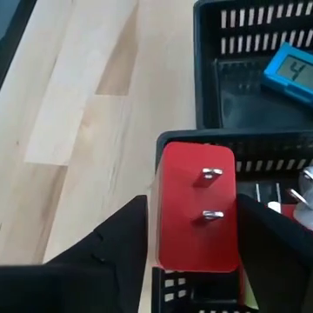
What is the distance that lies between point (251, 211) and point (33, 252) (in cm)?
18.0

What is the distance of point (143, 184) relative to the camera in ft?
0.704

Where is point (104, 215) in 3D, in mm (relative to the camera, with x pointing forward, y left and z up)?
(211, 38, -44)

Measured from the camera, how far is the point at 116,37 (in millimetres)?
277

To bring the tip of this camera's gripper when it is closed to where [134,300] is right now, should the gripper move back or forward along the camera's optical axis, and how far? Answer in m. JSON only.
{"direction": "back", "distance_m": 0.027}

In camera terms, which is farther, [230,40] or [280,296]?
[230,40]

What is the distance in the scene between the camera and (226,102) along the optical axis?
22.5cm

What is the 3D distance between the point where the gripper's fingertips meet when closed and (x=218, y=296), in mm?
93

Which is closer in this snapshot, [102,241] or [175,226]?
[102,241]

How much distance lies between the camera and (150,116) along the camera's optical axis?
0.236 m

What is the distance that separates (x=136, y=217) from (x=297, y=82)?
0.179 meters

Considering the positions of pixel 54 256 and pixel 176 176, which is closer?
pixel 176 176

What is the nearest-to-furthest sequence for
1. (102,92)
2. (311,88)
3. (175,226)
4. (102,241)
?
(102,241) → (175,226) → (311,88) → (102,92)

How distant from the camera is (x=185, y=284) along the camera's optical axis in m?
0.171

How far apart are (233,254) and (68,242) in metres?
0.150

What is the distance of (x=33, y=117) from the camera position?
25.8 centimetres

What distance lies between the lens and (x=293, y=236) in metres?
0.069

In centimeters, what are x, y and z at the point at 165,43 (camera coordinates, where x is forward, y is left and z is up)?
(26.3, -0.9, 10.5)

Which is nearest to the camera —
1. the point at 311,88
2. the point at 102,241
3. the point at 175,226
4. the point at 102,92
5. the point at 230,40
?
the point at 102,241

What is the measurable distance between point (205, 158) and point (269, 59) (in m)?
0.169

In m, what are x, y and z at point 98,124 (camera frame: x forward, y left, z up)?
(0.243, 0.049, 0.028)

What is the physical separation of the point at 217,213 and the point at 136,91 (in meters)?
0.175

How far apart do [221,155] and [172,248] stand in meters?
0.038

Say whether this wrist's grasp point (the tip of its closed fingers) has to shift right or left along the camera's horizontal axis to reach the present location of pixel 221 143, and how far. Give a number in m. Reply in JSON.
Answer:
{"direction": "right", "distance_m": 0.023}

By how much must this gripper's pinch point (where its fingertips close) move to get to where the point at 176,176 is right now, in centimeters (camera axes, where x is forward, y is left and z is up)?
(-0.6, 0.8, 1.1)

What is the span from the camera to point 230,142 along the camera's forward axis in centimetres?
16.3

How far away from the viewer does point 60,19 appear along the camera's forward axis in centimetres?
30.1
